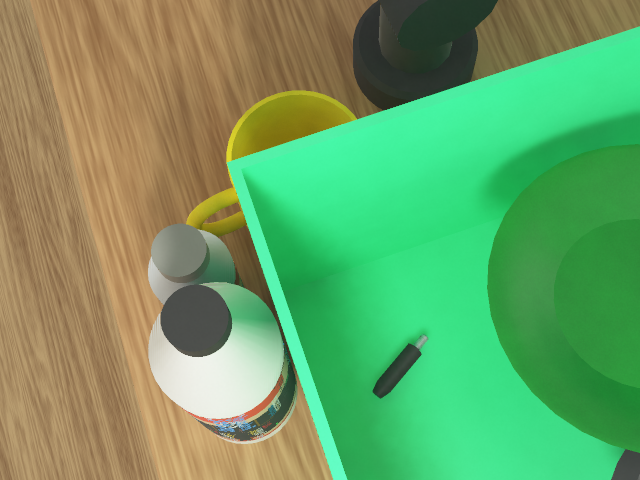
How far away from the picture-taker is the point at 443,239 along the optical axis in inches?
25.09

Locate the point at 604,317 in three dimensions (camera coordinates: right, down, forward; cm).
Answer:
(14.2, 3.9, 47.6)

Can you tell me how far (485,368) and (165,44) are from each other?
1.060ft

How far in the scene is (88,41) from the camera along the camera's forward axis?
0.696 m

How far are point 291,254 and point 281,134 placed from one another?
113 mm

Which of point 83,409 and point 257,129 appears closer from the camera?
point 257,129

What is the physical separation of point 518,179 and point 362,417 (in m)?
0.177

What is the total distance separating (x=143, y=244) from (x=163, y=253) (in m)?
0.138

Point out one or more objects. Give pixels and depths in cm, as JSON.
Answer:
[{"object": "plug", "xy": [399, 367], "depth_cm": 60.1}]

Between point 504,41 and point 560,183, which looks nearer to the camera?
point 560,183

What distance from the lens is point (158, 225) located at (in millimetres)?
651

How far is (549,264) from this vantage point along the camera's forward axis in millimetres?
486

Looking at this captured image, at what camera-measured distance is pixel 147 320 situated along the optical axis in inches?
24.82

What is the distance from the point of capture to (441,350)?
61.4 cm

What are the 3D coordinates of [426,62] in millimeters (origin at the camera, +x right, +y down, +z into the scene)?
(70, -116, 626)

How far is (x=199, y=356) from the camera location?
0.425 metres

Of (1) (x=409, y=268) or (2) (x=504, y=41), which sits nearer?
(1) (x=409, y=268)

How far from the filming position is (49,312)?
4.293 feet
